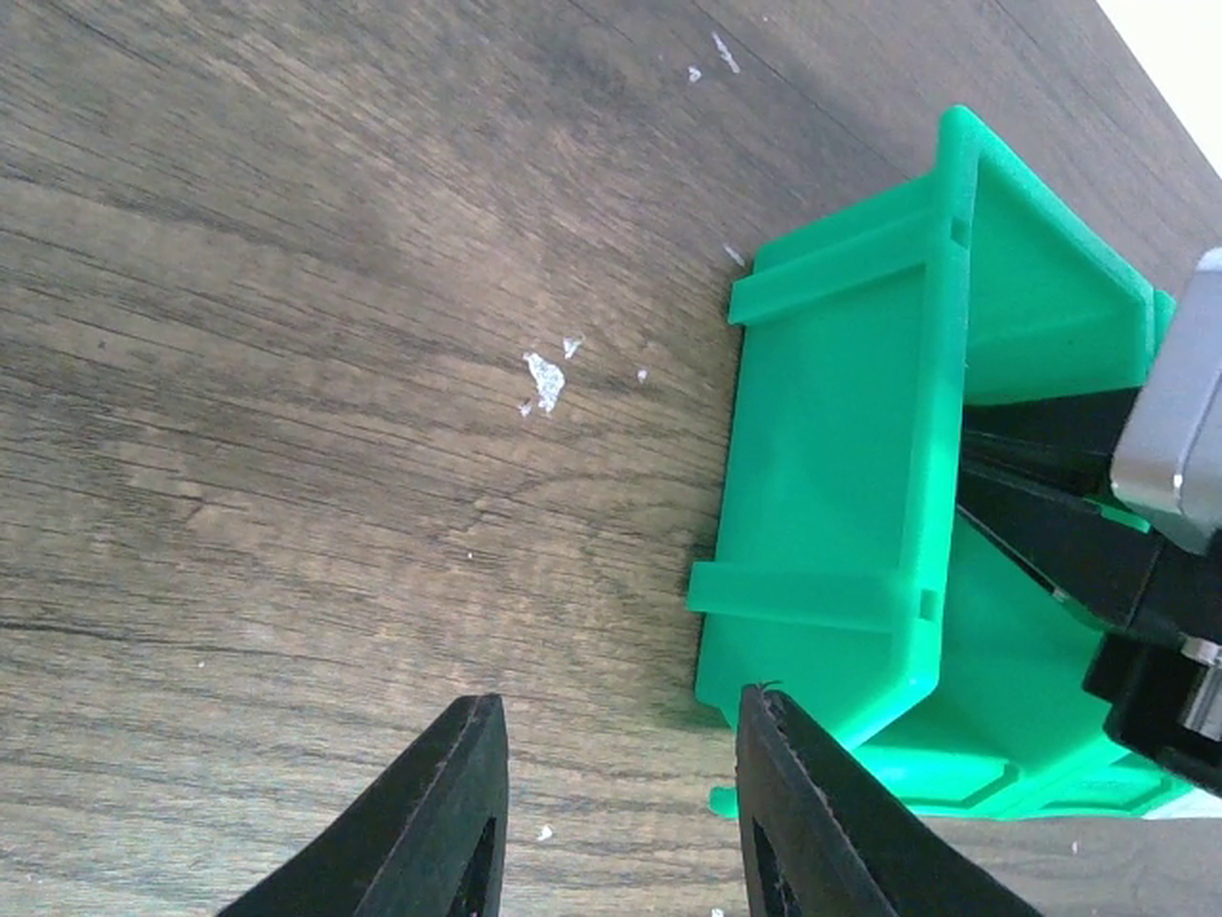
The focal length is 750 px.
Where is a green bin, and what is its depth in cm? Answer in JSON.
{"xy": [957, 291], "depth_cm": 17.4}
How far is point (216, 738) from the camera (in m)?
0.148
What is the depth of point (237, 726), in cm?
15.1
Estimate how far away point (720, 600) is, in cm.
20.6
